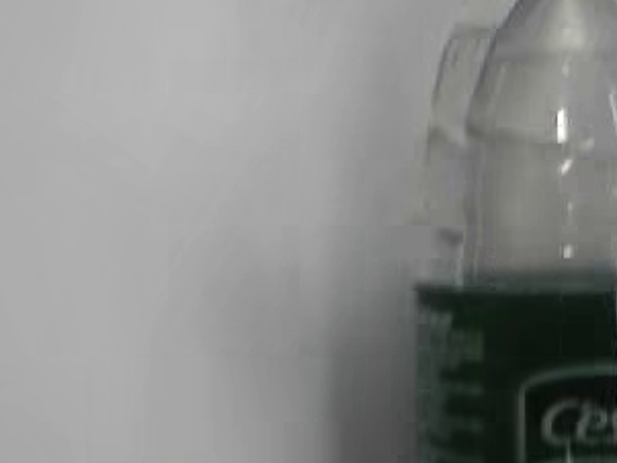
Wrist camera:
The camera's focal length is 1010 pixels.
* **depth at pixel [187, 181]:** 22.8 centimeters
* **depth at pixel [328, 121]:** 22.6 centimeters
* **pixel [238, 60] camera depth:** 22.6 centimeters
